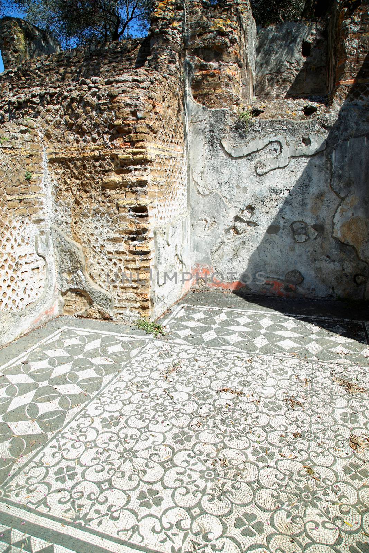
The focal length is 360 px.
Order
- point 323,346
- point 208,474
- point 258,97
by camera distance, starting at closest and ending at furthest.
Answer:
point 208,474 → point 323,346 → point 258,97

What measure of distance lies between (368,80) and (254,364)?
314 cm

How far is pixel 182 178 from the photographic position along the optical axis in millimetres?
4246

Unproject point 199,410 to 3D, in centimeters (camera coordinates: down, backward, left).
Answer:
(88, -238, -10)

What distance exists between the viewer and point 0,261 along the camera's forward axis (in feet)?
10.5

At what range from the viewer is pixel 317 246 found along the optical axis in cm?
418

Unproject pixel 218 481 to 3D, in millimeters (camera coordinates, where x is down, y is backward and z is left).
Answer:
(1031, -1825, -170)

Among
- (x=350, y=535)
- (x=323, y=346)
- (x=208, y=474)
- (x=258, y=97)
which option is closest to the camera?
(x=350, y=535)

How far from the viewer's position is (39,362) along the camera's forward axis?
9.83 feet

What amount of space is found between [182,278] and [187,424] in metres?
2.38

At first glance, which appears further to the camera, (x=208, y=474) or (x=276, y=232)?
(x=276, y=232)

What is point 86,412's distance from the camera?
238cm

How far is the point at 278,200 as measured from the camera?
423 cm

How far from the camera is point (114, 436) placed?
215 centimetres

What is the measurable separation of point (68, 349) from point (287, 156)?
3096 mm

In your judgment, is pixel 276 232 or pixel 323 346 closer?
pixel 323 346

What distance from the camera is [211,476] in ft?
6.10

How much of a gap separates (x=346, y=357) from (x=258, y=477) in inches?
61.8

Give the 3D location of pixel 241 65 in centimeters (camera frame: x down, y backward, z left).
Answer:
(-261, -450, -71)

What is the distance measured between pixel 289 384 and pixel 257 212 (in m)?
2.28

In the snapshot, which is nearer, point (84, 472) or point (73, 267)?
point (84, 472)

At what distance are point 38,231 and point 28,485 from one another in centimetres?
244

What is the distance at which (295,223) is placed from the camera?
421 cm
